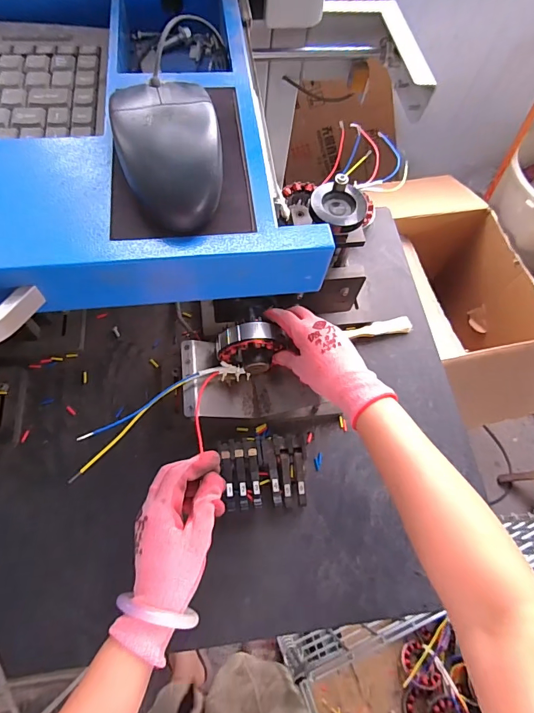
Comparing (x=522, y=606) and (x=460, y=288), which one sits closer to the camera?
(x=522, y=606)

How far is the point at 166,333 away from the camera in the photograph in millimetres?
593

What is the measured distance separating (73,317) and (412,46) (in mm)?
519

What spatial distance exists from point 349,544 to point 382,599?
64 mm

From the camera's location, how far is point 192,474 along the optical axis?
0.389m

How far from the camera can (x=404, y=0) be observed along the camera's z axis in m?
0.964

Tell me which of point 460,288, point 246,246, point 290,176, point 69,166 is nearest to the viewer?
point 246,246

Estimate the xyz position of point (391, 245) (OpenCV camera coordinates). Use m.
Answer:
(0.208, -0.189, 0.693)

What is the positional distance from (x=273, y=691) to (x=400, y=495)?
50.2 centimetres

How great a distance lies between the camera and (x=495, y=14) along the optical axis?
1.005m

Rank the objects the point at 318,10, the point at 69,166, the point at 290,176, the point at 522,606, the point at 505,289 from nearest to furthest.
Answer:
the point at 69,166 < the point at 522,606 < the point at 318,10 < the point at 505,289 < the point at 290,176

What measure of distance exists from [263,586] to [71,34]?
1.862 feet

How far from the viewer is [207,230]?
0.744 ft

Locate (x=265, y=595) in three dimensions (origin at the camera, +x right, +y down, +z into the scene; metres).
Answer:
(-0.003, 0.268, 0.486)

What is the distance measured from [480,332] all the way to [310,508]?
3.041 ft

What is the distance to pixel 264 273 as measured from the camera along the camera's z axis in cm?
24.3

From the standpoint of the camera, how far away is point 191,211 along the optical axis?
0.718 ft

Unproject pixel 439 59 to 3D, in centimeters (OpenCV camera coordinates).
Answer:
(48.2, -83.6, 112.0)

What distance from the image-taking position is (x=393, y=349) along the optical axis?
24.51 inches

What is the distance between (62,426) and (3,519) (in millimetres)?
119

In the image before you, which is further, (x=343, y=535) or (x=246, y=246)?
(x=343, y=535)

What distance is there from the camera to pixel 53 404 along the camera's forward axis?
54.0 cm

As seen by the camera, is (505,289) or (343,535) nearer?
(343,535)
